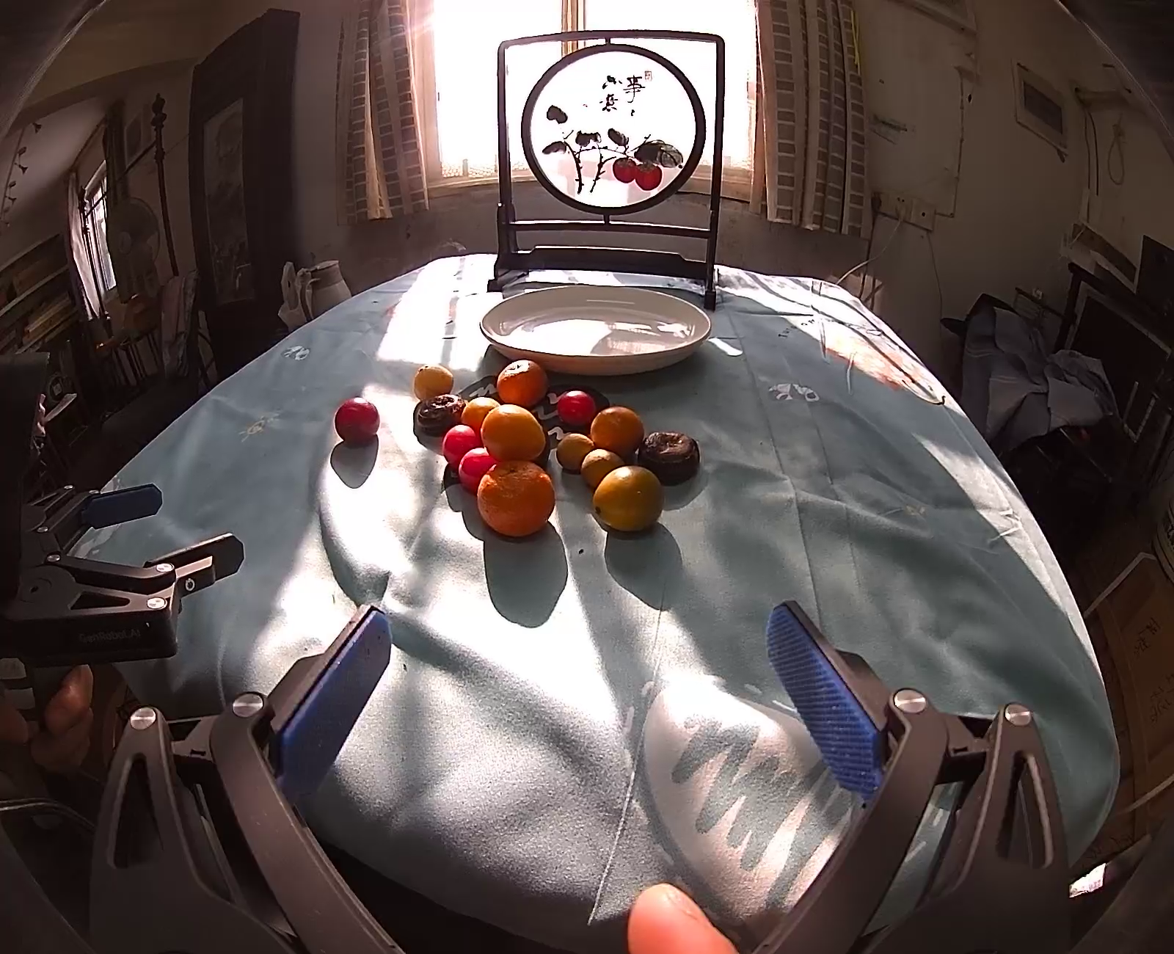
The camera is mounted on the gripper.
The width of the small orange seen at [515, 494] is 1.8 in.
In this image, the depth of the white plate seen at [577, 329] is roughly 20.6 in.
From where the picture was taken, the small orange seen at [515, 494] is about 10.0 in away.
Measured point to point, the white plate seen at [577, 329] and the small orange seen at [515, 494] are 13.0 in apart.
